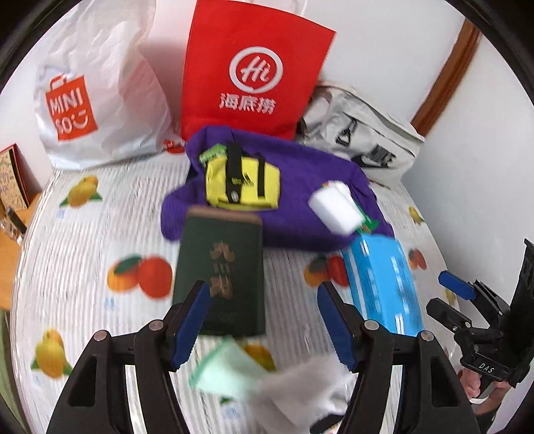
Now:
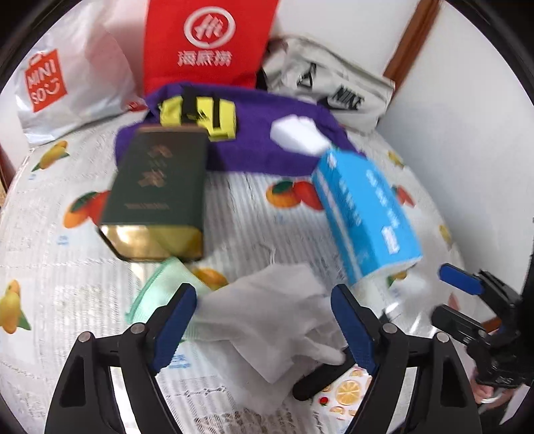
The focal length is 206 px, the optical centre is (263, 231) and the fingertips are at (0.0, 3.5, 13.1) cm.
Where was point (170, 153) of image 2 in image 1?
[232, 255]
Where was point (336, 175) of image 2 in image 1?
[366, 262]
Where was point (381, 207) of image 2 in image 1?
[399, 294]
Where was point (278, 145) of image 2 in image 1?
[316, 217]
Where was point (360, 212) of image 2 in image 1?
[380, 302]
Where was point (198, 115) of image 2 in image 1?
[243, 179]
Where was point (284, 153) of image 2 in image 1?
[322, 229]
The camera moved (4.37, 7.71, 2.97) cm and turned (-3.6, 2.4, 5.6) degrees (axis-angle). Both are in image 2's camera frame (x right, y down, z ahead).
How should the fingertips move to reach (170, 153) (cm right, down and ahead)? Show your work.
Match in image 1: (232, 255)
Lens distortion: too large to triangulate
Depth by eye: about 15.0 cm
Right of the camera: about -7.8 cm
Down from the camera: about -6.6 cm
Offset = (right, down, depth) - fingertips = (-7.8, -6.6, 15.0) - (0.0, 3.5, 13.1) = (-7.8, -10.1, 1.9) cm
Between the fingers? no
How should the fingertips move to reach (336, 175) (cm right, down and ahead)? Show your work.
Match in image 1: (366, 262)
Lens distortion: too large to triangulate
Depth by eye: about 21.9 cm
Right of the camera: about 8.3 cm
Down from the camera: about -6.5 cm
Offset = (right, down, depth) - fingertips = (8.3, -6.5, 21.9) - (0.0, 3.5, 13.1) = (8.3, -10.0, 8.8) cm
Between the fingers? no
